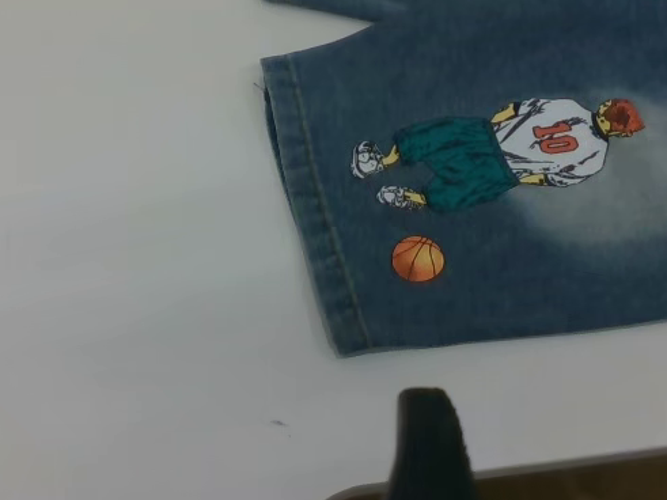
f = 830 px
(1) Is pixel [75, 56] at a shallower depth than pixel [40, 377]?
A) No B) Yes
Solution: A
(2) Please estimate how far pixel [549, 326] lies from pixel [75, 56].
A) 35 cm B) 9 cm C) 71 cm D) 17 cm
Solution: A
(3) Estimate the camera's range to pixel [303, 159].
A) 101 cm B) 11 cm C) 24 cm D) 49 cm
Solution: D
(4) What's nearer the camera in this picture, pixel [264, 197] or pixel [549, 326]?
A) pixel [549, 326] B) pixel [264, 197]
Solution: A
